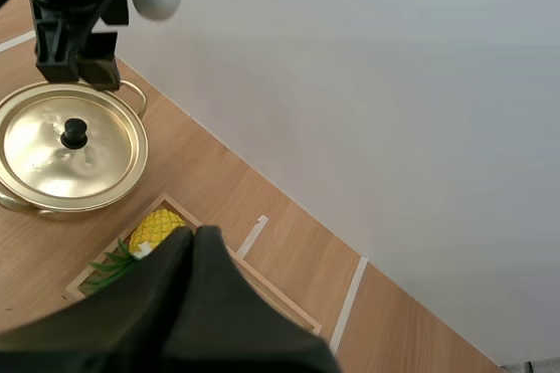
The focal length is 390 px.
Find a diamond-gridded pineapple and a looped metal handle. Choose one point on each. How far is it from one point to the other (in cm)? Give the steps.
Diamond-gridded pineapple: pixel (159, 224), depth: about 42.8 cm
Looped metal handle: pixel (130, 85), depth: about 49.3 cm
Gap across the image: about 16.9 cm
Depth gap = 49.3 - 42.8 = 6.5 cm
Straight-line distance = sqrt(gap across the image^2 + depth gap^2) = sqrt(16.9^2 + 6.5^2) = 18.1 cm
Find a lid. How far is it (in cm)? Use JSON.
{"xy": [64, 144], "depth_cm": 42.1}
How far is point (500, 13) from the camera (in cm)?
33.7
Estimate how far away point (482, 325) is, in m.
0.55
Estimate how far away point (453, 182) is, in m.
0.45
